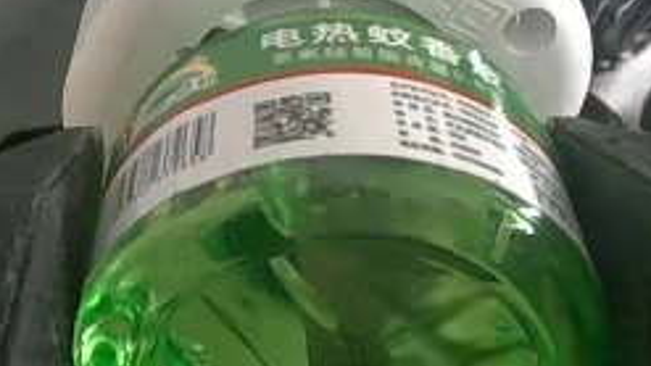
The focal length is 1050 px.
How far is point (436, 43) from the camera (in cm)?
9.0
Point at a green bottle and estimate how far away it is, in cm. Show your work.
Position in the image: (338, 346)
Endpoints: (90, 279), (594, 279)
Size in the image = 594 − 90 = 504 px
Physical size ≈ 3.8 cm
Distance from the camera = focal length × physical size ÷ size in the image = 1050 × 3.8 ÷ 504 = 7.9 cm
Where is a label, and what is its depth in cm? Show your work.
Position in the image: (304, 85)
Endpoints: (125, 131), (539, 124)
Size in the image = √((539 − 125)² + (131 − 124)²) = 414 px
Physical size ≈ 3.6 cm
Distance from the camera = focal length × physical size ÷ size in the image = 1050 × 3.6 ÷ 414 = 9.1 cm
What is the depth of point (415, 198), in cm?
7.4
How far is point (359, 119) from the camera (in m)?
0.079
